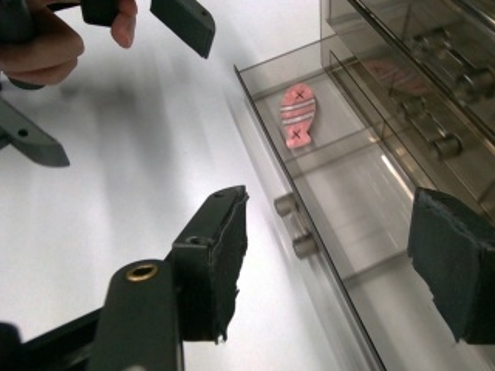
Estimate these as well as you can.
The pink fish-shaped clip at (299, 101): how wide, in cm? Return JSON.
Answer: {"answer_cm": 2.3}
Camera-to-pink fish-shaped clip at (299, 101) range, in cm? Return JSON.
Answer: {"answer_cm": 22.9}
